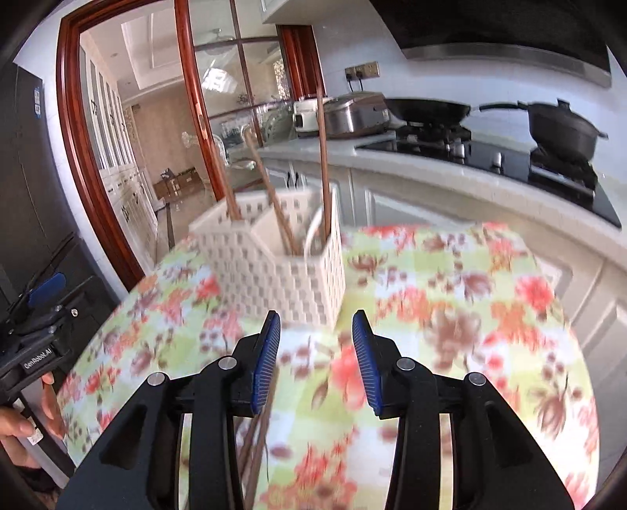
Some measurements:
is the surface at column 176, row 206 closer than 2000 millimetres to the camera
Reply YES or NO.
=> NO
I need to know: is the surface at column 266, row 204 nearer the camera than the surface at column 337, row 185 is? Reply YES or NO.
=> YES
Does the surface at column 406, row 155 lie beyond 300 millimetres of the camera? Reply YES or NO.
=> YES
